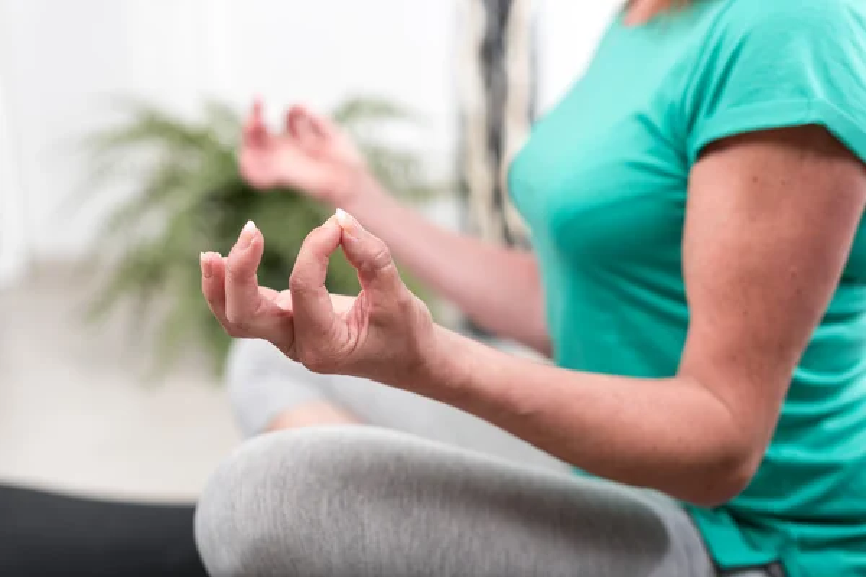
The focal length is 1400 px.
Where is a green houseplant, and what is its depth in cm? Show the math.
Pixel: (212, 214)
Edges: (97, 257), (412, 121)
Span in the image = √((412 - 97)² + (257 - 121)²) = 343 px
Actual span ≈ 58.0 cm
Distance from the camera = focal length · actual span / span in the image = 1400 · 58.0 / 343 = 236.7 cm
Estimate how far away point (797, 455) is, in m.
1.060
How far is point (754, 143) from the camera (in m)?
0.947
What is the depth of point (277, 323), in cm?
86.7
